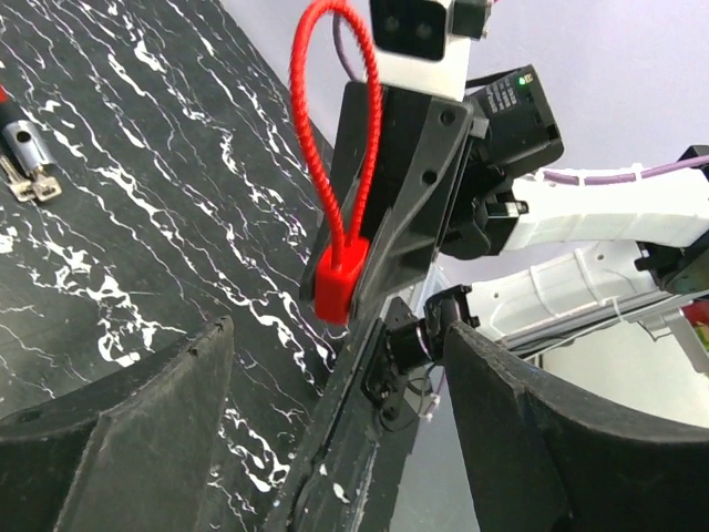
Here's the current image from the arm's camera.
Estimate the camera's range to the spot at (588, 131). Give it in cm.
73.0 cm
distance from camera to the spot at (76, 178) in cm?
41.8 cm
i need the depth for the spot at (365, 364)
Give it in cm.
63.4 cm
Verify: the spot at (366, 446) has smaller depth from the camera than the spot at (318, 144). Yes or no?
Yes
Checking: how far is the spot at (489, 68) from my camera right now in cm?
71.8 cm
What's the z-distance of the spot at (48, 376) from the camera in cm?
33.6 cm
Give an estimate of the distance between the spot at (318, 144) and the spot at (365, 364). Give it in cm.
36.6 cm
